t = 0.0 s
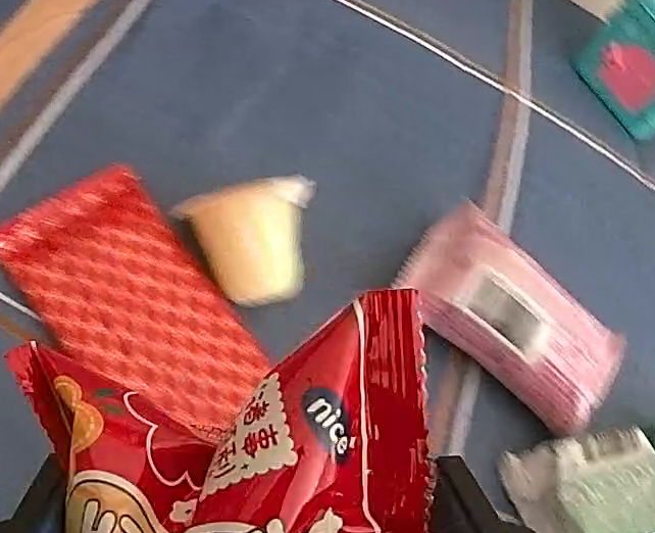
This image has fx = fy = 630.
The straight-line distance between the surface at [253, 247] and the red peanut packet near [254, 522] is 12.9 cm.
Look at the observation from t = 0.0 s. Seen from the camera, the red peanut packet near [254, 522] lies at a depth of 8.6 cm.
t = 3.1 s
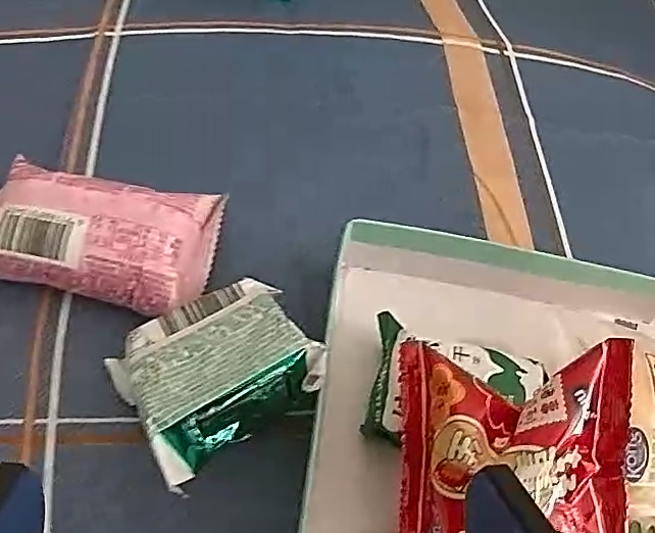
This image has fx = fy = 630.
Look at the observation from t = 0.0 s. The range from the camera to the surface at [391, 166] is 27.8 cm.
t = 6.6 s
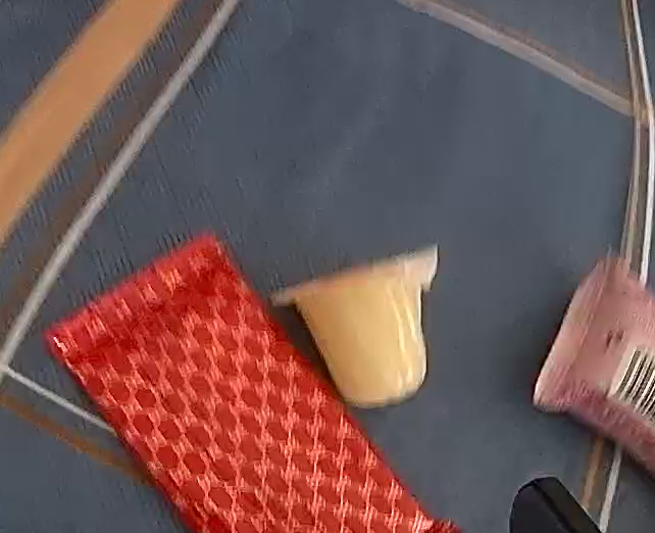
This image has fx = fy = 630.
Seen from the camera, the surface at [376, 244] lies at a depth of 21.1 cm.
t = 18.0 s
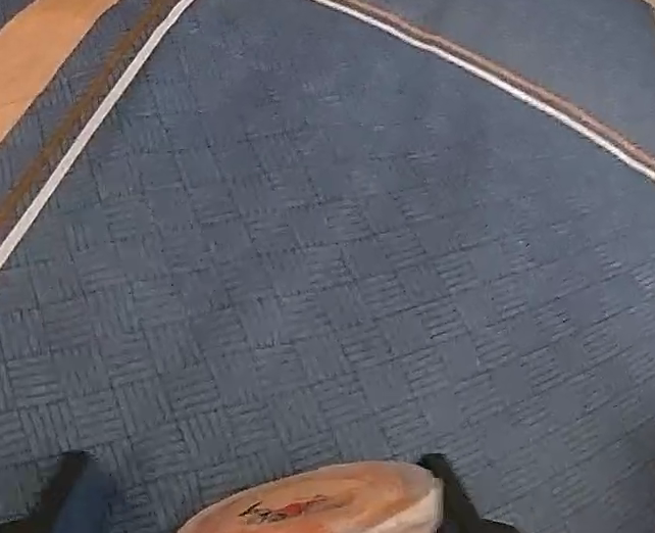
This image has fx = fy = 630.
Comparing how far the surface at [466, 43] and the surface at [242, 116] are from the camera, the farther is the surface at [466, 43].
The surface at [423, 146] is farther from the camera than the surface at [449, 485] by 7.5 cm.
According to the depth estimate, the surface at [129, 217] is 14.4 cm from the camera.
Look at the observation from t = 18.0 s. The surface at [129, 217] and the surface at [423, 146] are 8.7 cm apart.
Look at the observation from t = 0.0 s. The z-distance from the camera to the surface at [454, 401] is 24.2 cm.
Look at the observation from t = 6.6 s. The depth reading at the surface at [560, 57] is 28.5 cm.
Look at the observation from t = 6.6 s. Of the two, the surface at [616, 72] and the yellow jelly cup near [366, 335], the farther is the surface at [616, 72].
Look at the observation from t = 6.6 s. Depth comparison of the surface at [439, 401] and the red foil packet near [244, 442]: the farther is the surface at [439, 401].
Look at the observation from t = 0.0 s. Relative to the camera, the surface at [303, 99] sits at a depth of 27.6 cm.
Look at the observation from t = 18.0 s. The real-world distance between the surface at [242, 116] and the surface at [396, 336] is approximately 7.2 cm.
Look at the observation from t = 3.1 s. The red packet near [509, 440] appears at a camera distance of 18.1 cm.
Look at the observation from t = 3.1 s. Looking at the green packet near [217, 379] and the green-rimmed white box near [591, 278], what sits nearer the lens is the green packet.
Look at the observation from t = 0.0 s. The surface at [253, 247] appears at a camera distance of 20.7 cm.
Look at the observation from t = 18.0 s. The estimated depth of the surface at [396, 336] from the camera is 14.9 cm.
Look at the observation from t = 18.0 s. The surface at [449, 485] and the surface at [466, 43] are 16.5 cm apart.
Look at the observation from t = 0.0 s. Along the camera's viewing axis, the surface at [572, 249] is 30.3 cm out.
